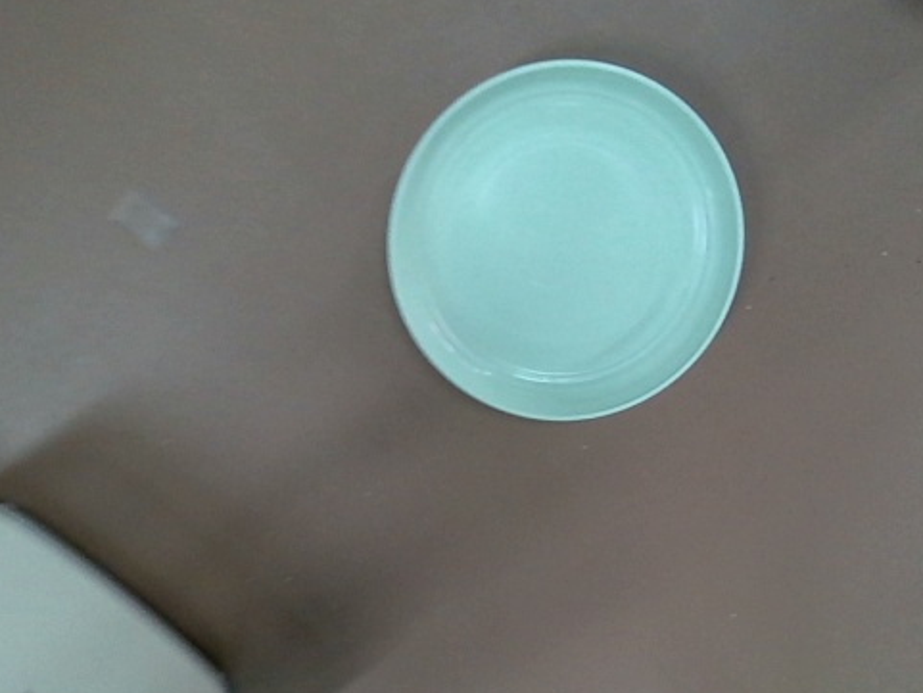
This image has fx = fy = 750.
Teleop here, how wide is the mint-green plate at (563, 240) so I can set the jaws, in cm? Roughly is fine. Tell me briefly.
My estimate is 20 cm.
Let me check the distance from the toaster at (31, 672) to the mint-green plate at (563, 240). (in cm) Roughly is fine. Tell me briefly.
Straight line: 40 cm.
